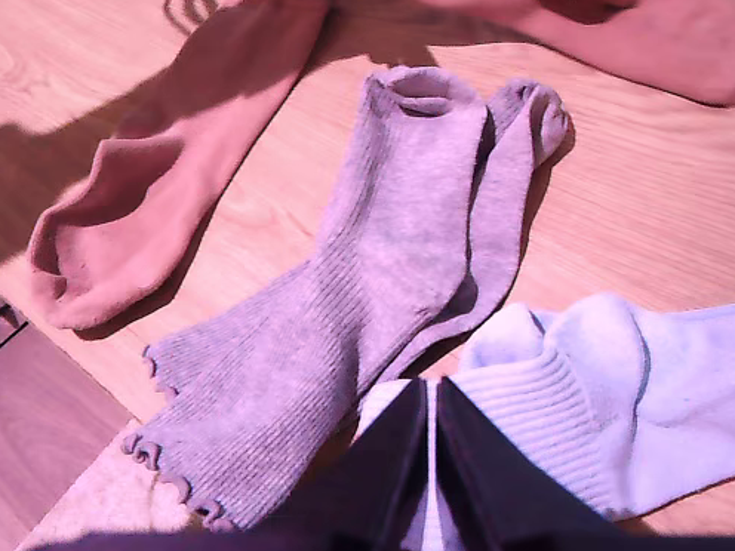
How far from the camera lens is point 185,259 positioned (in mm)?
349

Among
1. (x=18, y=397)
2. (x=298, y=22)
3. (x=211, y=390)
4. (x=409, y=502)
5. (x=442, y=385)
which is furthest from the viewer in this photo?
(x=18, y=397)

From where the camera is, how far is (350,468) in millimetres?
94

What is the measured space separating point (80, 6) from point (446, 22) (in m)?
0.261

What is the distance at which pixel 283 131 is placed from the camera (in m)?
0.381

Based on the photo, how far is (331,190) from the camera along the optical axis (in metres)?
0.352

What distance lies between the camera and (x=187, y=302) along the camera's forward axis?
0.336 meters

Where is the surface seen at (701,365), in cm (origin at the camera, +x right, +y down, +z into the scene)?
(12.4, 3.3, 24.3)

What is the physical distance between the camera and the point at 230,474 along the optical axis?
25.3cm

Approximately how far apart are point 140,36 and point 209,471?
0.314 metres

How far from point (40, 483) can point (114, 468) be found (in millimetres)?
139

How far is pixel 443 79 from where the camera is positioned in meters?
0.325

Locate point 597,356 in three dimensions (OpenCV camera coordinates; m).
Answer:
(0.086, 0.030, 0.246)

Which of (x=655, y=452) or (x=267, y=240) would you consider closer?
(x=655, y=452)

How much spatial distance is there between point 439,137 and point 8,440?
1.169m

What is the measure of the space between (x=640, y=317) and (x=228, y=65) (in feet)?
0.905

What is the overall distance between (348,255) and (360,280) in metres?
0.013

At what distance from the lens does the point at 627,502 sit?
24.0 centimetres

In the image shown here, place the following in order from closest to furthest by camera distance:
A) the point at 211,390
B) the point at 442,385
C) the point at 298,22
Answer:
the point at 442,385 → the point at 211,390 → the point at 298,22

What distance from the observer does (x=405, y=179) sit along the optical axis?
1.057 feet

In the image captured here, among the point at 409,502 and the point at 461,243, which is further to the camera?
the point at 461,243

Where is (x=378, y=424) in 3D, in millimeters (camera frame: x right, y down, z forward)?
(2, 24, 108)

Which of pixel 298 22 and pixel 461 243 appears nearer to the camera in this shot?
pixel 461 243
